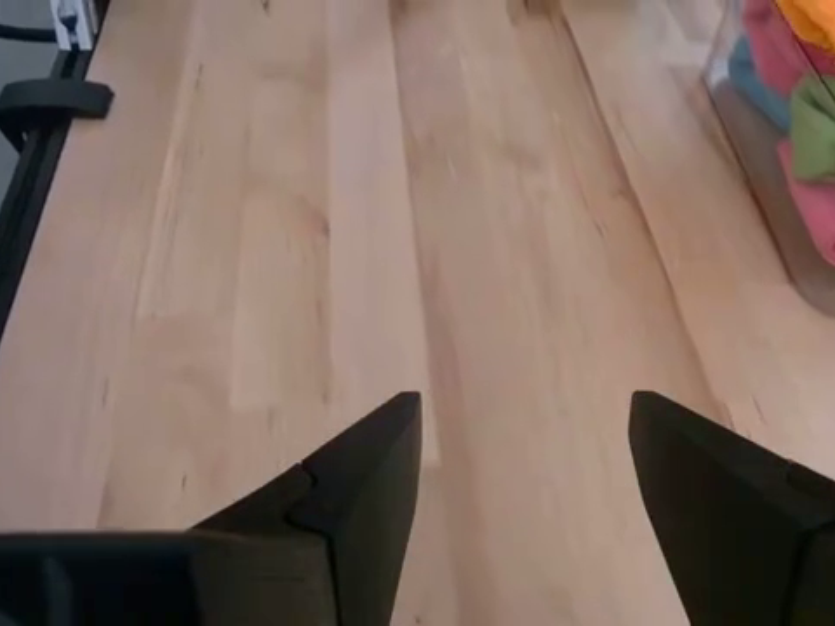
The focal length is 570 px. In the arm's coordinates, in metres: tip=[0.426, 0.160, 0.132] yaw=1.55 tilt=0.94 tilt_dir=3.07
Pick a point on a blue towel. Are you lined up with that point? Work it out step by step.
Blue towel: pixel (773, 105)
Going straight down, the gripper lands at: (482, 556)
Offset right in the picture: about 0.188 m
Offset up in the picture: about 0.278 m
Picture right, in the arm's axes = (cos(yaw), sin(yaw)) = (cos(1.55), sin(1.55)) = (0.021, 1.000)
Picture up, in the arm's axes = (-sin(yaw), cos(yaw)) = (-1.000, 0.021)
Move = offset right * picture right + offset up * picture up = 0.188 * (0.021, 1.000) + 0.278 * (-1.000, 0.021) = (-0.274, 0.194) m
Target = tip + move = (0.426, 0.160) + (-0.274, 0.194) = (0.152, 0.354) m
Length of the move = sqrt((-0.274)^2 + 0.194^2) = 0.336 m
Lined up (within 0.02 m)? 0.336 >= 0.02, so no
